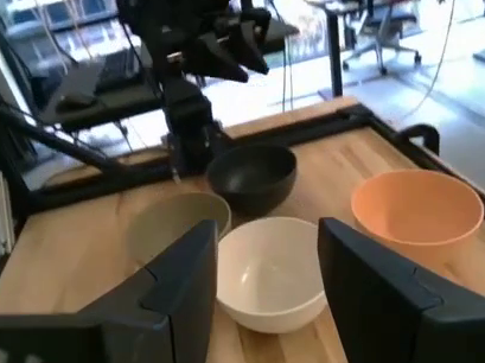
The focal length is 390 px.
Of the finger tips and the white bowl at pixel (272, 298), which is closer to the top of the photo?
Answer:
The finger tips.
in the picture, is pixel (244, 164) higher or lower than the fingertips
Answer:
Higher.
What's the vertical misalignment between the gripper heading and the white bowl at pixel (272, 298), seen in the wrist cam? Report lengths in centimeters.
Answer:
26.1 cm down.
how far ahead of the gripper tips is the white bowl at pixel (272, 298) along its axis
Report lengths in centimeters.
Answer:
About 29.2 cm.
